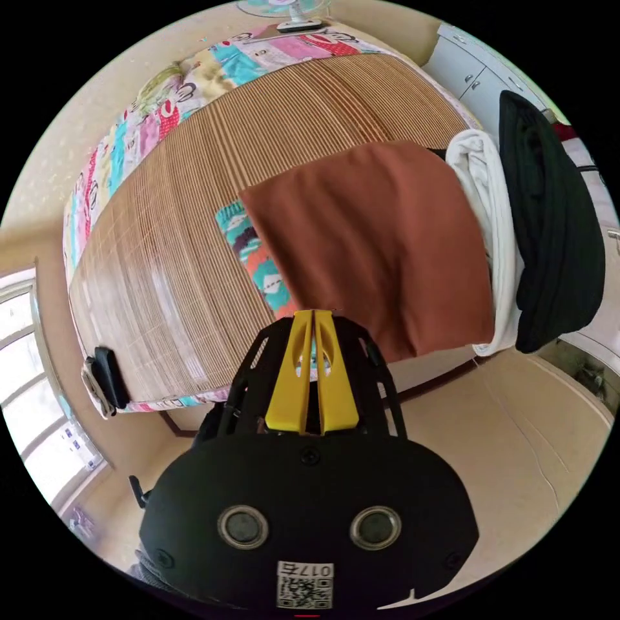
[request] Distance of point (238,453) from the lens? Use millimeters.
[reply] 43 millimeters.
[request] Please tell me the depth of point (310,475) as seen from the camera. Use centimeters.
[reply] 3.9 centimeters.
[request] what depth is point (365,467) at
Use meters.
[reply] 0.040 meters.
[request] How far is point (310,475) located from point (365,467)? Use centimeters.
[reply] 1.6 centimeters.
